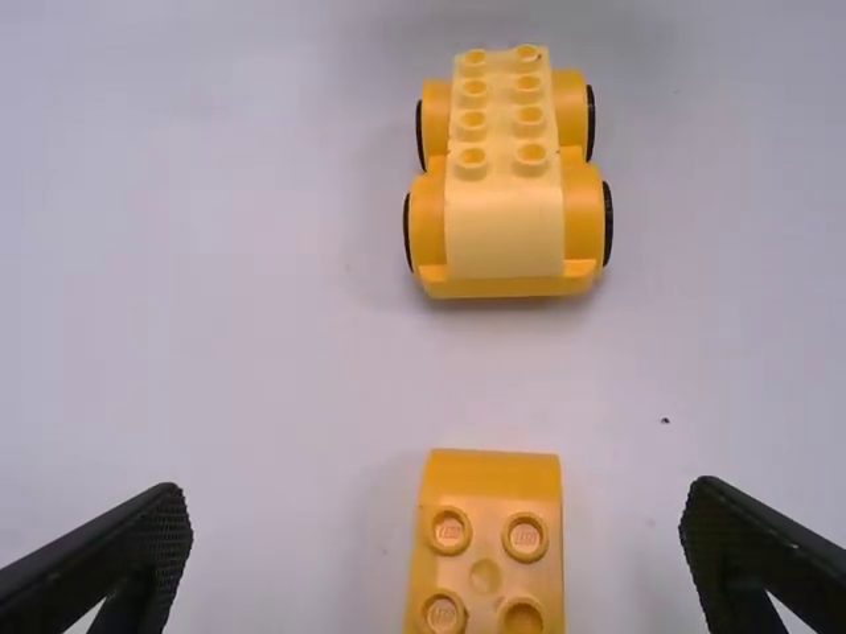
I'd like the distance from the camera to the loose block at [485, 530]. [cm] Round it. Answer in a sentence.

It's about 11 cm away.

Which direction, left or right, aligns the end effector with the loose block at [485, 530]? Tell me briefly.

Right, judging by the image.

